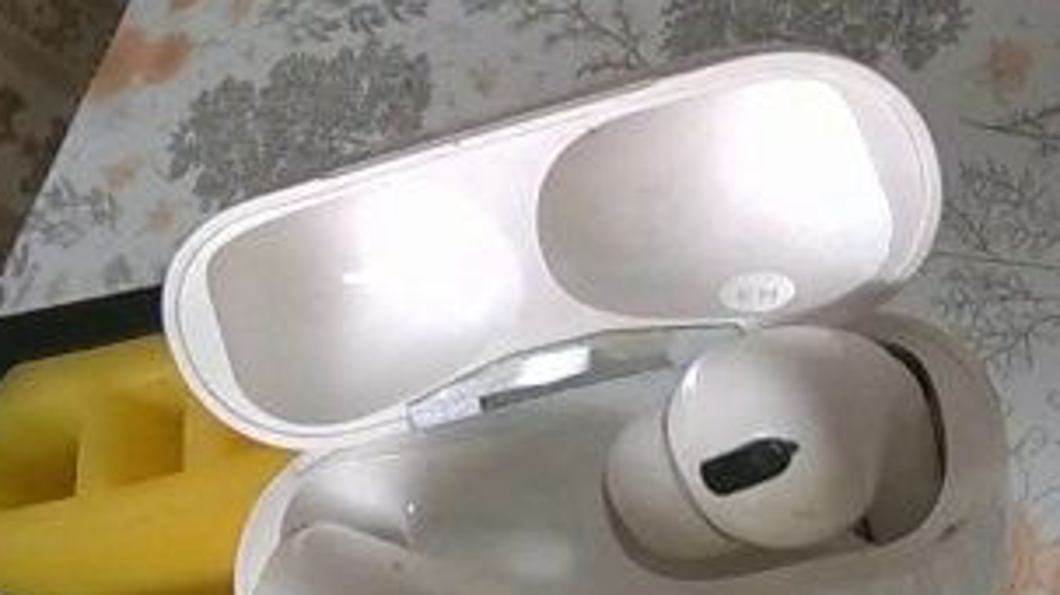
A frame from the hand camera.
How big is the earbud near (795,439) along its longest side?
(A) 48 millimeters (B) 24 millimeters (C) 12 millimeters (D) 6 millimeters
B

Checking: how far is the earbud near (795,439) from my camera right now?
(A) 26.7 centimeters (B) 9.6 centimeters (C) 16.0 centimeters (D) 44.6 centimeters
B

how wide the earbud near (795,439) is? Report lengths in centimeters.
1.5 centimeters.

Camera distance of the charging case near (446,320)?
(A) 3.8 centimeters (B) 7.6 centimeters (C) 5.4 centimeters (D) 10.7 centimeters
D

